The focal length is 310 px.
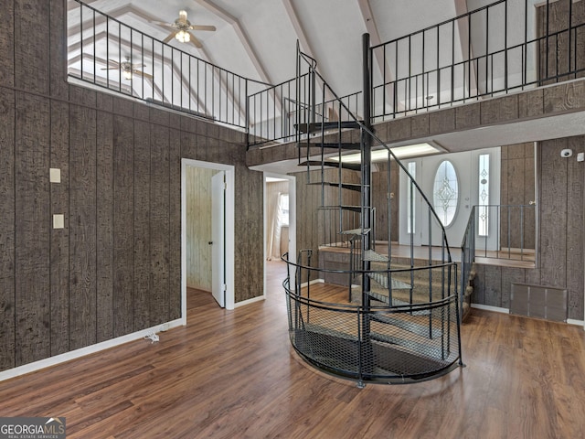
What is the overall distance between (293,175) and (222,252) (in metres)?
2.10

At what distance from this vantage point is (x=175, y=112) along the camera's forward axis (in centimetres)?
388

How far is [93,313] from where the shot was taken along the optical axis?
3199 millimetres

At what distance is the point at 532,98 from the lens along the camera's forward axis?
8.69ft

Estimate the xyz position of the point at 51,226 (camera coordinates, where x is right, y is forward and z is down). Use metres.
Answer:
(-2.27, 2.92, 0.06)

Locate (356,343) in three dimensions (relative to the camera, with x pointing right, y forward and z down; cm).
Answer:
(64, 314, 126)

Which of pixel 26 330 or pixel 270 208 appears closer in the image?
pixel 26 330

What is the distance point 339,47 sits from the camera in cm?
604

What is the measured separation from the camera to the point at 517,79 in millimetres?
6047

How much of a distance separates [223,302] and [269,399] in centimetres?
252

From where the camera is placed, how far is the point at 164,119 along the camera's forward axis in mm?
3766

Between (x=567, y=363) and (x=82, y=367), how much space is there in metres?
4.56

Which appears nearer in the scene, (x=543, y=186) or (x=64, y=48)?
(x=64, y=48)

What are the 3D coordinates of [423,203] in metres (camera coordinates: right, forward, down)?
(2.90, 6.83, -0.35)

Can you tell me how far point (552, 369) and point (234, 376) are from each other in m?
2.85

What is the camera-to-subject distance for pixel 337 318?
13.7 ft

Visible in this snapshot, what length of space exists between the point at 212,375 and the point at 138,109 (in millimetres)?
2931

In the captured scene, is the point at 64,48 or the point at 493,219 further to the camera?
the point at 493,219

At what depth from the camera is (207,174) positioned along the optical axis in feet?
18.4

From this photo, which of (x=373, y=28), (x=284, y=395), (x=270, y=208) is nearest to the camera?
(x=284, y=395)

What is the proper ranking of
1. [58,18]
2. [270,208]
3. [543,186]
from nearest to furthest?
[58,18], [543,186], [270,208]

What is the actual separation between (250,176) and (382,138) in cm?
226

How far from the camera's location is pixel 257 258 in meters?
5.15
